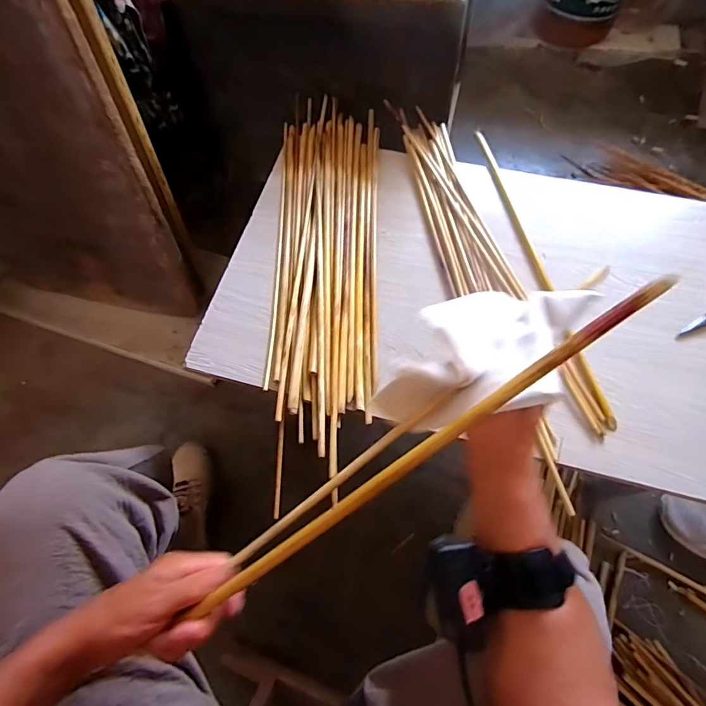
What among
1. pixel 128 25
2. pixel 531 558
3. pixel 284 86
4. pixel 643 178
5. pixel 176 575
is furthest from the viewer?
pixel 643 178

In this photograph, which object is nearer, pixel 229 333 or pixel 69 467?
pixel 69 467

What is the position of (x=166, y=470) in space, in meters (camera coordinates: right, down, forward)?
(-0.290, 0.183, 0.685)

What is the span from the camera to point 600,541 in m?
0.747

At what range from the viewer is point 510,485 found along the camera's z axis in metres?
0.335

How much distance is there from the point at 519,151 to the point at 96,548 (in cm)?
116.7

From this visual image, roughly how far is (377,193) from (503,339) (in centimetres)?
41.3

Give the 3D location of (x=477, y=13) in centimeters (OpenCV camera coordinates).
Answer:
(32.9, -89.7, 116.9)

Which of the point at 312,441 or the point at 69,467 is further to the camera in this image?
the point at 312,441

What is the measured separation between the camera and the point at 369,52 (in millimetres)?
697

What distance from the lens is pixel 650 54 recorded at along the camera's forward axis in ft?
3.811

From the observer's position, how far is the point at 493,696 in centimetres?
29.8

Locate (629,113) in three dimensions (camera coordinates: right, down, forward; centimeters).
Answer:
(66.1, -57.3, 105.9)

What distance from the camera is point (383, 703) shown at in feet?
1.302

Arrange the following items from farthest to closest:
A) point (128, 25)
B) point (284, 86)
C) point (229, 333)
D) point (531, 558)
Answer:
point (284, 86) > point (128, 25) > point (229, 333) > point (531, 558)

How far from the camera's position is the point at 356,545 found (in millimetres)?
794

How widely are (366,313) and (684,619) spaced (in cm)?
69.3

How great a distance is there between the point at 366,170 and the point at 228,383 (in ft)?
1.608

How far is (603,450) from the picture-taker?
1.719 ft

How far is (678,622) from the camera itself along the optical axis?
0.693m

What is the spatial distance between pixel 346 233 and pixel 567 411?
1.262 feet

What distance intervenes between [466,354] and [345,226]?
0.376m

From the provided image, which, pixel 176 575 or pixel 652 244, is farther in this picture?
pixel 652 244
